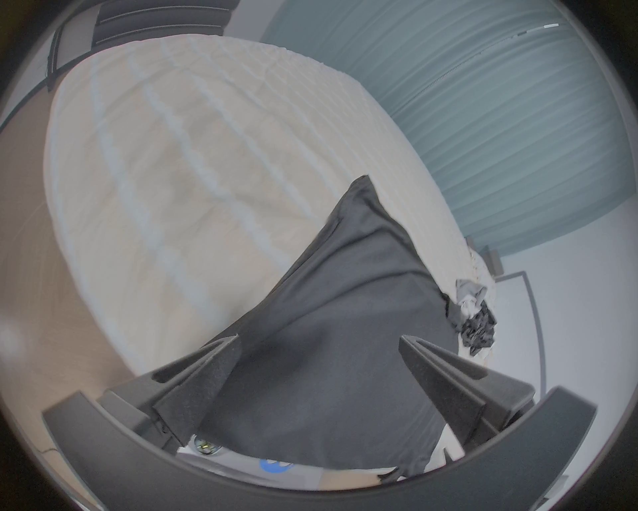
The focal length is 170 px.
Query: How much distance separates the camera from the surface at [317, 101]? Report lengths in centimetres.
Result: Roughly 33.8 centimetres
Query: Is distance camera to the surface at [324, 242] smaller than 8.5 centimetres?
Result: No
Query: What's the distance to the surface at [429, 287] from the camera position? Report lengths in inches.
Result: Roughly 14.3 inches
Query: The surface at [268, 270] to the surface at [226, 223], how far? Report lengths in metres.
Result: Roughly 0.058 metres
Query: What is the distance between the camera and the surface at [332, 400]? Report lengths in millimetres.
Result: Roughly 146 millimetres
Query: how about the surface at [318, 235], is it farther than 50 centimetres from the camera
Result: No
